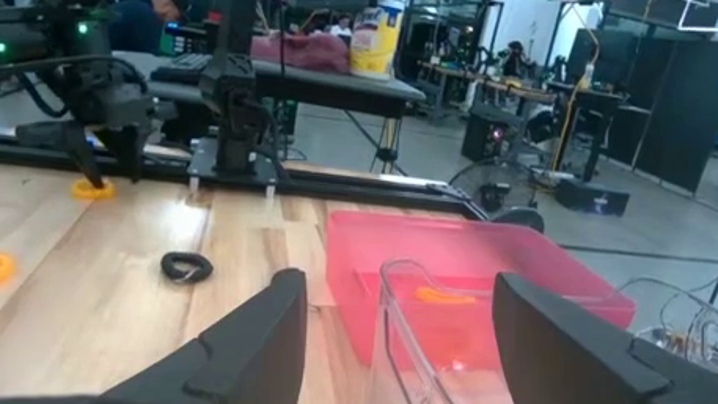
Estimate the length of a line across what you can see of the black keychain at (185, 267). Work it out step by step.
True span: about 4.8 cm
Edge pixels: (160, 265), (212, 270)
Span in pixels = sqrt((212 - 160)^2 + (270 - 265)^2) = 52 px
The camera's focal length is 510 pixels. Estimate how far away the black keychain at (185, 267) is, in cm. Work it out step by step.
Depth = focal length * true span / span in pixels = 510 * 4.8 / 52 = 47.1 cm
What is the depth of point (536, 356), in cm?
8.6
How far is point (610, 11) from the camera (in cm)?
496.4
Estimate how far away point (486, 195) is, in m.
2.997
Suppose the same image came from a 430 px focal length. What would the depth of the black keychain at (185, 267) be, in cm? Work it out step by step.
Depth = focal length * true span / span in pixels = 430 * 4.8 / 52 = 39.7 cm
